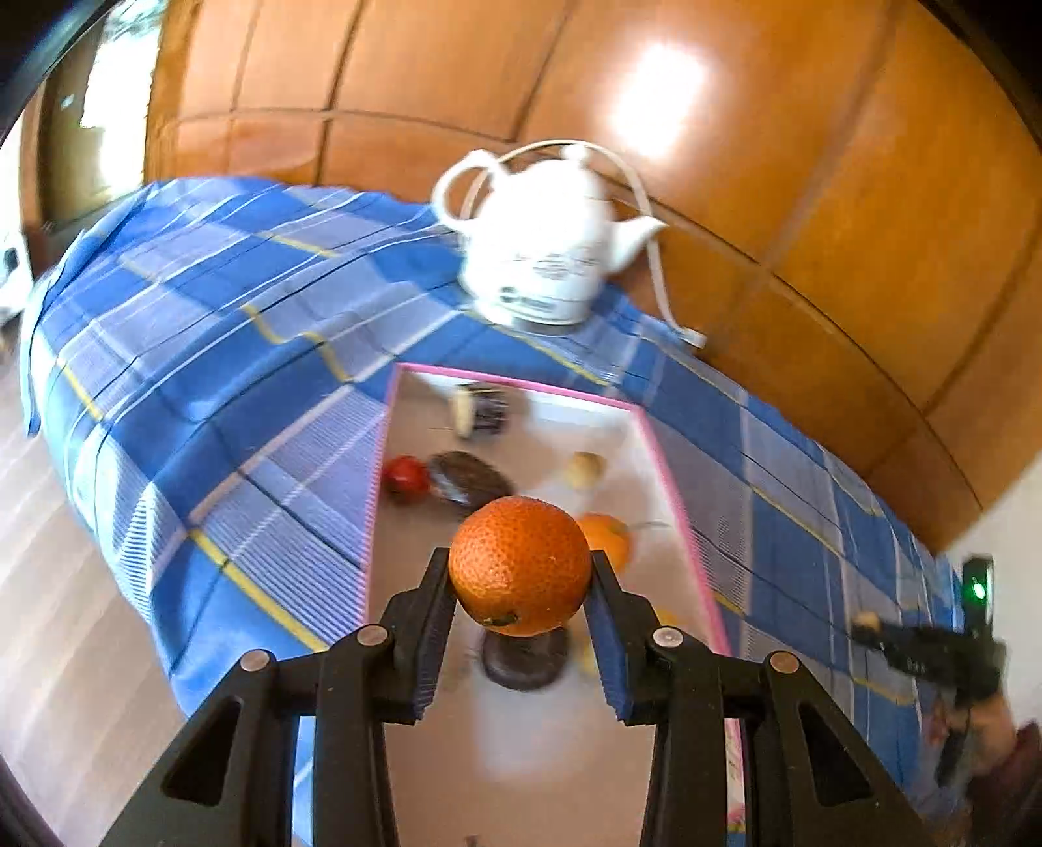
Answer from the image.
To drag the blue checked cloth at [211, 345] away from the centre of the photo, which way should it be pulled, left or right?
Left
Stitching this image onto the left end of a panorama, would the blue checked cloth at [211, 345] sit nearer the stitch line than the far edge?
No
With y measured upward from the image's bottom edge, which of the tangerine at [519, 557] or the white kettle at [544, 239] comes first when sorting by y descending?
The white kettle
